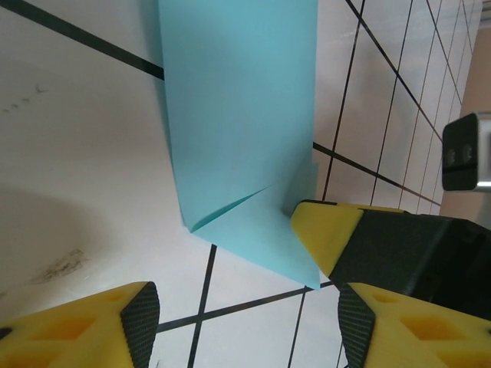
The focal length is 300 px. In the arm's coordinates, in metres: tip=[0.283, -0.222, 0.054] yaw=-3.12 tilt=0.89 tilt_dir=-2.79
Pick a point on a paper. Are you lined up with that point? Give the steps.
Paper: pixel (238, 115)
Going straight down, the gripper lands at: (163, 255)
Error right in the picture ~ 0.043 m
Error up in the picture ~ 0.055 m
Picture right, in the arm's axes = (cos(yaw), sin(yaw)) = (cos(-3.12), sin(-3.12)) = (-1.000, -0.022)
Picture up, in the arm's axes = (-sin(yaw), cos(yaw)) = (0.022, -1.000)
Move = error right * picture right + error up * picture up = 0.043 * (-1.000, -0.022) + 0.055 * (0.022, -1.000) = (-0.042, -0.056) m
Target = tip + move = (0.283, -0.222) + (-0.042, -0.056) = (0.241, -0.278) m
Length of the move = sqrt((-0.042)**2 + (-0.056)**2) = 0.070 m
Lined up (within 0.02 m)? 0.070 >= 0.02, so no
